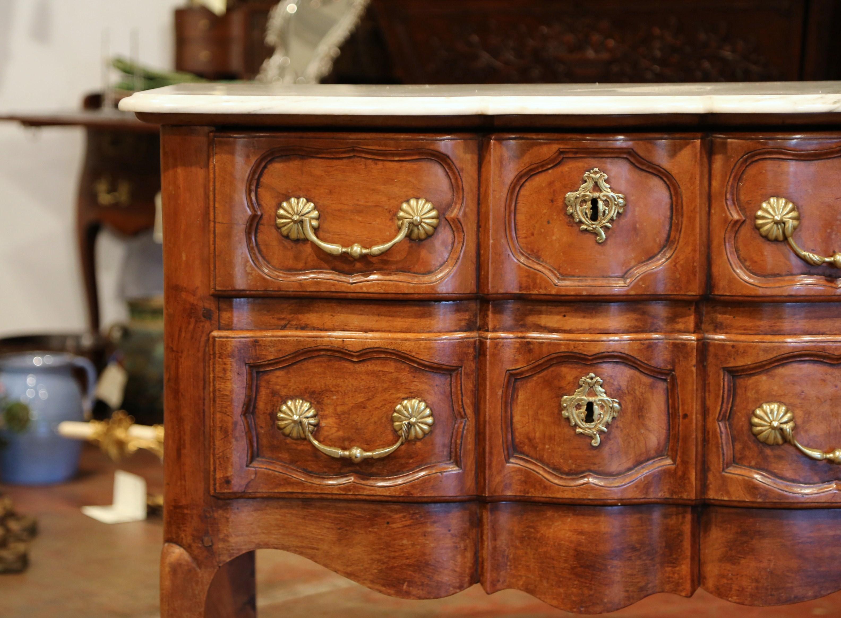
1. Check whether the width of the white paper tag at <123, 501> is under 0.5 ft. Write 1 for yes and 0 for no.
1
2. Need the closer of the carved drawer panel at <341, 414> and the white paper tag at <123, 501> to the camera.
carved drawer panel
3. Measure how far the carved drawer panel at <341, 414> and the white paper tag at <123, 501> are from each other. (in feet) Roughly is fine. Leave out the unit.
3
